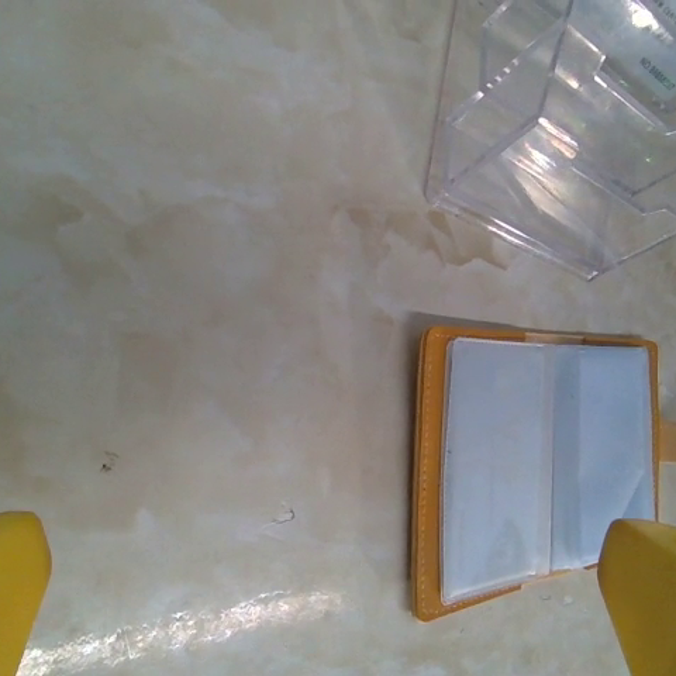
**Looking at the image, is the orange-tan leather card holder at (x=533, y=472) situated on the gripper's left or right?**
right

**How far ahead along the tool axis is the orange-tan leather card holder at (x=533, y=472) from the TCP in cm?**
10.7 centimeters

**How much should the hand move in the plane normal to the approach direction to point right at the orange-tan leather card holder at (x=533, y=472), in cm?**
right by 8.4 centimeters and down by 7.2 centimeters

